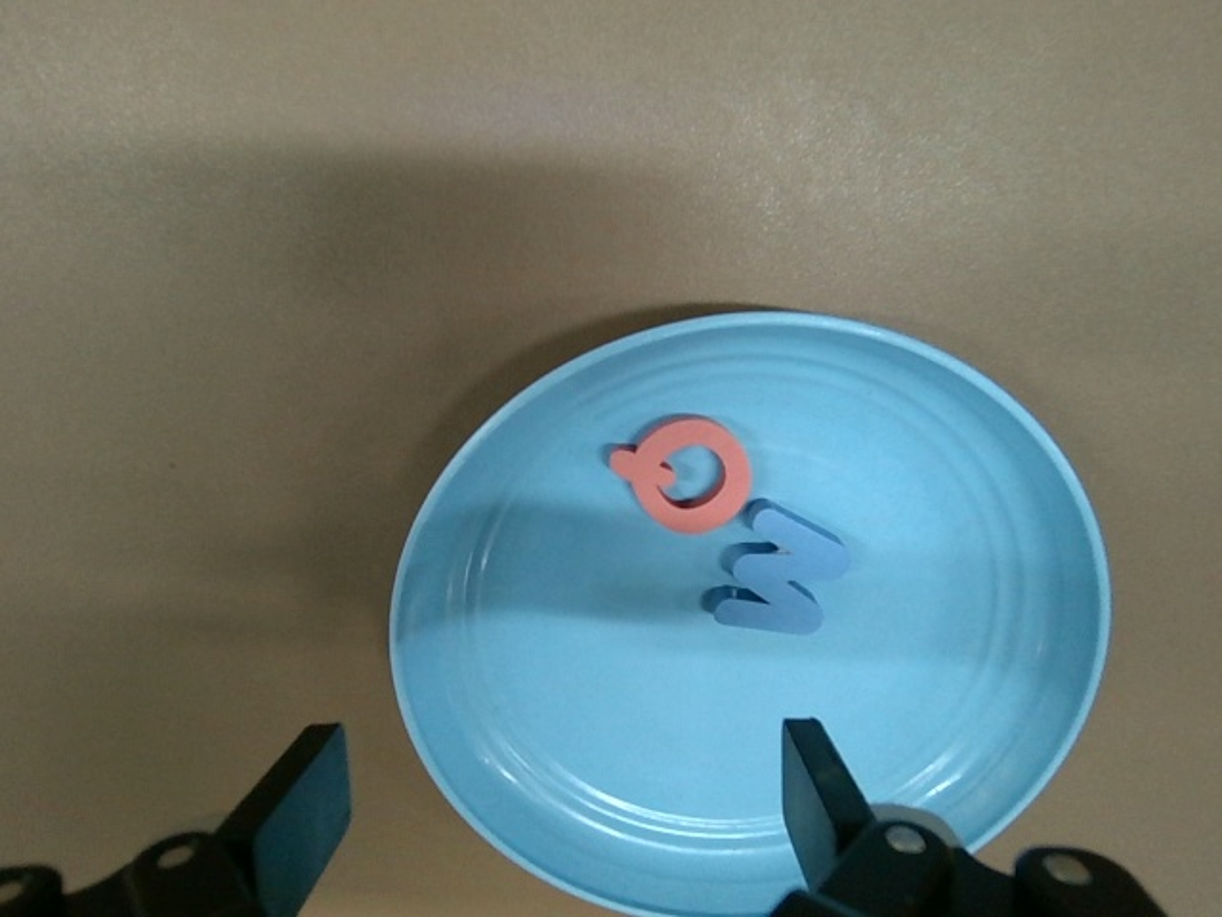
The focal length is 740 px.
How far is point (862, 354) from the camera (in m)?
0.18
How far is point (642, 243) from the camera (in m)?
0.19
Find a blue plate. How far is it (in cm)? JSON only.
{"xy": [573, 765], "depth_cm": 23.7}
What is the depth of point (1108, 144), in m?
0.18
